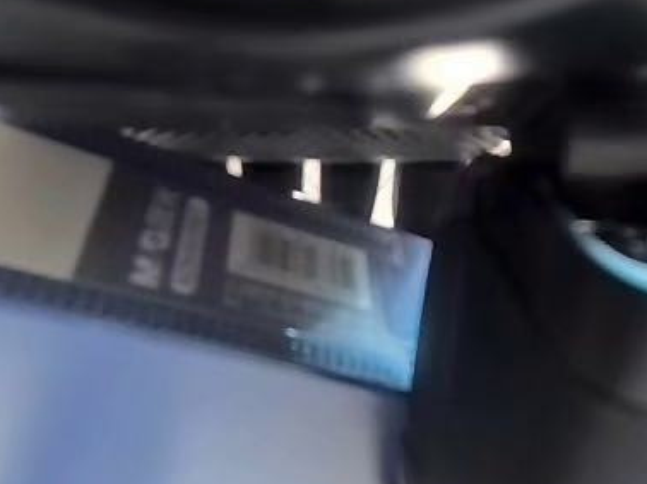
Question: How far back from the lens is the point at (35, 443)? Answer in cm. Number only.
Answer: 7.1

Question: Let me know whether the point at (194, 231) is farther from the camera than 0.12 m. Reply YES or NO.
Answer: NO

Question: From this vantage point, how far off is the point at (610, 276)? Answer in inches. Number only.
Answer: 1.8

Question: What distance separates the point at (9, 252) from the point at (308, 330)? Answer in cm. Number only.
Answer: 4.1

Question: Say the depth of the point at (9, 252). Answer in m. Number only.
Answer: 0.065

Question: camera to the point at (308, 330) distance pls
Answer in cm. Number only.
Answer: 7.4

